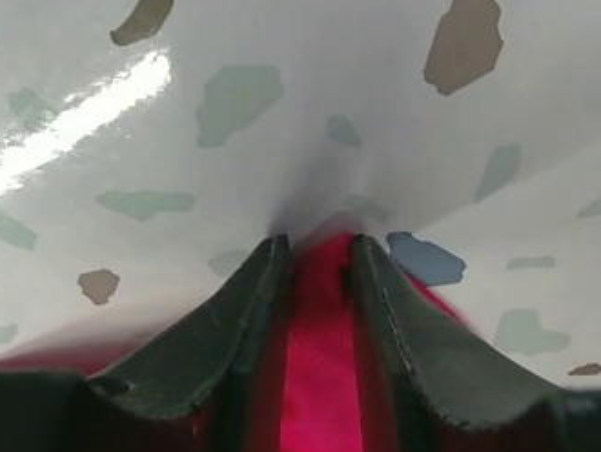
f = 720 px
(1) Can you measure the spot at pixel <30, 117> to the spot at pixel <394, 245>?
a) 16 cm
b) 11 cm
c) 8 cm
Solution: c) 8 cm
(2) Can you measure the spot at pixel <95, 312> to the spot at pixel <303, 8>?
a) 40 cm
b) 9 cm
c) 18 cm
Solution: b) 9 cm
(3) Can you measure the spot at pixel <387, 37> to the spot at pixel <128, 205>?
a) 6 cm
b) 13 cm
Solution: a) 6 cm
